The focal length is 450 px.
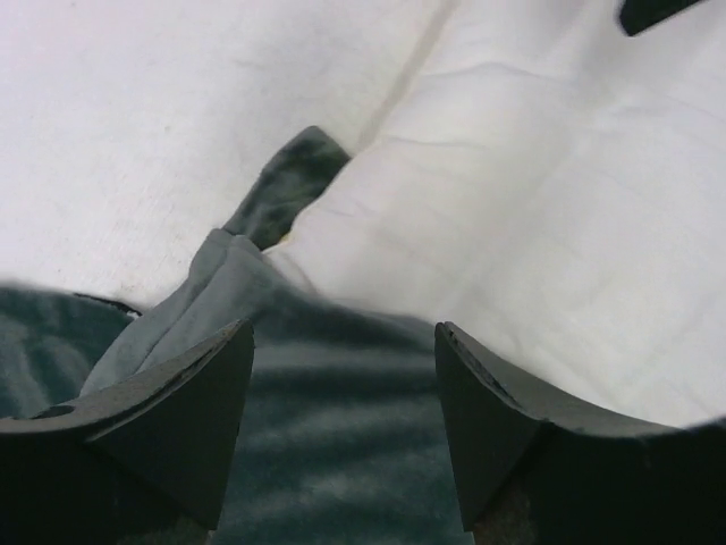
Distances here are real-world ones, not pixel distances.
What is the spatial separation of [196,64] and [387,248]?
0.221 meters

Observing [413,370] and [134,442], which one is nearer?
[134,442]

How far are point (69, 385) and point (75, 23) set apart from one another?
290 millimetres

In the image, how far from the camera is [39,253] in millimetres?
356

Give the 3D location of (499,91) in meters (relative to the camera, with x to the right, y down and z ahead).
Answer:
(0.096, -0.128, 0.306)

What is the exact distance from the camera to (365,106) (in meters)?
0.350

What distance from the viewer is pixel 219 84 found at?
1.164 feet

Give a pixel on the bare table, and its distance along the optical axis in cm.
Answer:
[171, 114], 35.6 cm

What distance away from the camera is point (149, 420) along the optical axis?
0.077m

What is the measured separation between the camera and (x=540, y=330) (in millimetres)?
293

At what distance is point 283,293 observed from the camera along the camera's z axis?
281mm

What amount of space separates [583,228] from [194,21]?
13.30 inches

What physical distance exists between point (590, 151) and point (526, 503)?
29.1 centimetres

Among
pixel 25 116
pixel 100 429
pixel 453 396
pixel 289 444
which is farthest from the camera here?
pixel 25 116

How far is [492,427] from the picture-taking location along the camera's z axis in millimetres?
86

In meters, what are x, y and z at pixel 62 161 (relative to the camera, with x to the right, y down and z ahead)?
(-0.242, -0.094, 0.358)

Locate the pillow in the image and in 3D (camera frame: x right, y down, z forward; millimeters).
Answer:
(545, 227), at (124, -33, 298)

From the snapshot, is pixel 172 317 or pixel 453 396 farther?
pixel 172 317

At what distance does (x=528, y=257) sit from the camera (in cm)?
29.8
